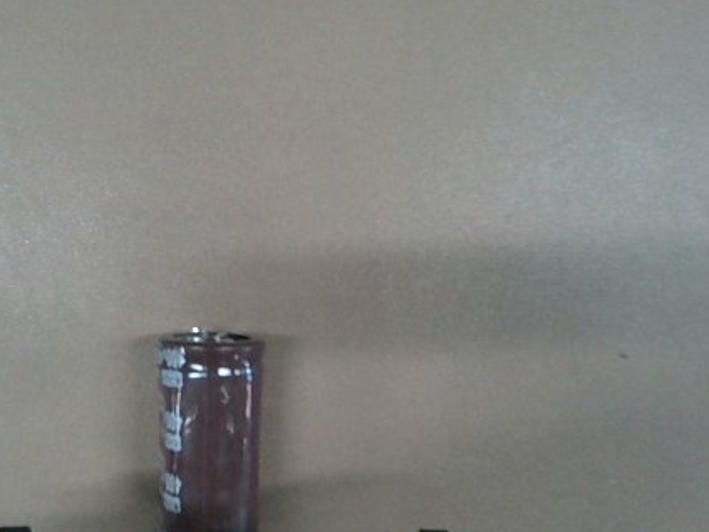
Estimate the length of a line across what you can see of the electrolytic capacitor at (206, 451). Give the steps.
Actual size ≈ 2.5 cm
Opposite edges: (164, 451), (259, 451)
Size in pixels = 259 - 164 = 95 px
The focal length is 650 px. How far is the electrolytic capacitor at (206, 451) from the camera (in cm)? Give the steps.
Depth = focal length * actual size / size in pixels = 650 * 2.5 / 95 = 17.1 cm
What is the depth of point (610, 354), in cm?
19.7
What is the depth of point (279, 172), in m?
0.189
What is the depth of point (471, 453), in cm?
19.8
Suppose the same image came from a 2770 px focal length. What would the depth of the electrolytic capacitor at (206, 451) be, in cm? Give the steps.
Depth = focal length * actual size / size in pixels = 2770 * 2.5 / 95 = 72.9 cm
